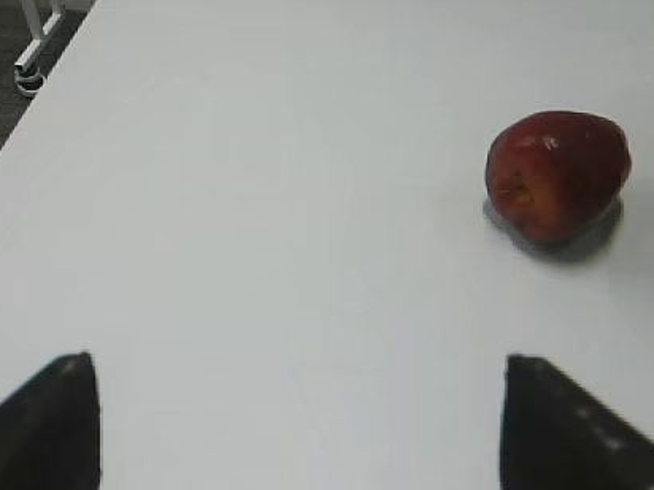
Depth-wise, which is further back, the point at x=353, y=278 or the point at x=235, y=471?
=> point at x=353, y=278
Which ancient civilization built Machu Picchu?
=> Machu Picchu was built by the Inca.
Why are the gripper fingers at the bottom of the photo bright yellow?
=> They aren't yellow; they're black.
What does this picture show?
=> A red apple sits toward the right side of a mostly empty white surface.
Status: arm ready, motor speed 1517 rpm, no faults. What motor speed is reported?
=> 1517 rpm
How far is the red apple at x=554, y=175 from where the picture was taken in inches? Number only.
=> 17.0
